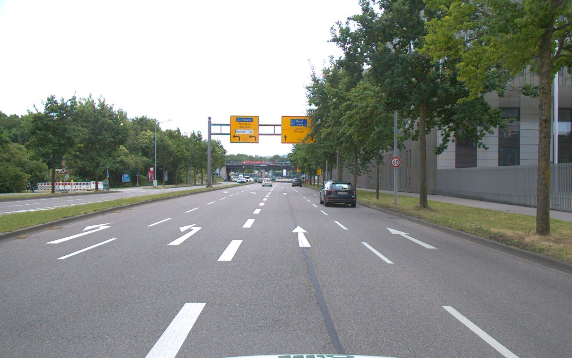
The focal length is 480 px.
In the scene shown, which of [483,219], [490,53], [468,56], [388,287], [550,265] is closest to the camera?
[388,287]

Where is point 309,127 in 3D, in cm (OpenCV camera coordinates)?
(195, -472, 4868)

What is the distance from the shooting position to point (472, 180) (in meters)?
33.2

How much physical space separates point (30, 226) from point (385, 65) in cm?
1510

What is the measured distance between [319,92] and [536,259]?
134 ft

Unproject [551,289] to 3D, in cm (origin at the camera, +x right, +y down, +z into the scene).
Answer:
(372, 154, 686)

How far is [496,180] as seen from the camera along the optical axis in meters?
29.7

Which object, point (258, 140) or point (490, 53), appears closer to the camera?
point (490, 53)

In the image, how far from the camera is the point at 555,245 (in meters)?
10.4

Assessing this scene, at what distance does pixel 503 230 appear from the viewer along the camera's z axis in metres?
13.4

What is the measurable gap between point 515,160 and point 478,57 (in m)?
30.5

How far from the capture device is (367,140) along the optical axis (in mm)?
34004

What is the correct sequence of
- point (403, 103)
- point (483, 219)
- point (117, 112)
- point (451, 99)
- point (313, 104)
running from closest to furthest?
point (483, 219) → point (451, 99) → point (403, 103) → point (313, 104) → point (117, 112)

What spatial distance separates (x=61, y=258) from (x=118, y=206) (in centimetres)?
1207

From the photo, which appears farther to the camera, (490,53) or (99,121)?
(99,121)

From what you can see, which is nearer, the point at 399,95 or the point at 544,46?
the point at 544,46

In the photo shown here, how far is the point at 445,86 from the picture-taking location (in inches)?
754

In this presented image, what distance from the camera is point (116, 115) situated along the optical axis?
52773 mm

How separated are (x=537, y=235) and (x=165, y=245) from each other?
877 centimetres

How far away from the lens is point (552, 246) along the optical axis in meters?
10.2

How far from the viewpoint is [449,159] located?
4079 cm

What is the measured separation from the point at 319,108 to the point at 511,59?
1425 inches

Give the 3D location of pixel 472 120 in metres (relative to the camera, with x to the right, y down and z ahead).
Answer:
(8.79, -2.57, 23.32)
